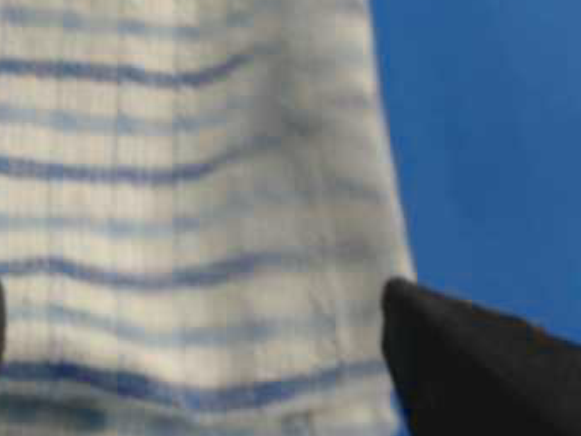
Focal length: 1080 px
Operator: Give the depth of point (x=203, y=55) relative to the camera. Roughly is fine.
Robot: Roughly 10 inches
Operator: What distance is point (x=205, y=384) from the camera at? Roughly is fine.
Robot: Roughly 8 inches
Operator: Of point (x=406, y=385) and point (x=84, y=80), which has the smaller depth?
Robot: Point (x=406, y=385)
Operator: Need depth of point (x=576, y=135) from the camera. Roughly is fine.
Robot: Roughly 11 inches
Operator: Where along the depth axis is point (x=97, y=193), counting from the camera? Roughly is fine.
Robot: Roughly 9 inches
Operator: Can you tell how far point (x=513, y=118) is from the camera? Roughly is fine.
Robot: Roughly 11 inches
